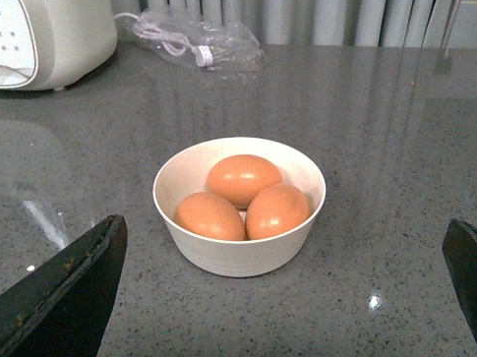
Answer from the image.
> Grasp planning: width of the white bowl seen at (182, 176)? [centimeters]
11.7 centimeters
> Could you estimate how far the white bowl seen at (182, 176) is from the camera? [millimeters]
298 millimeters
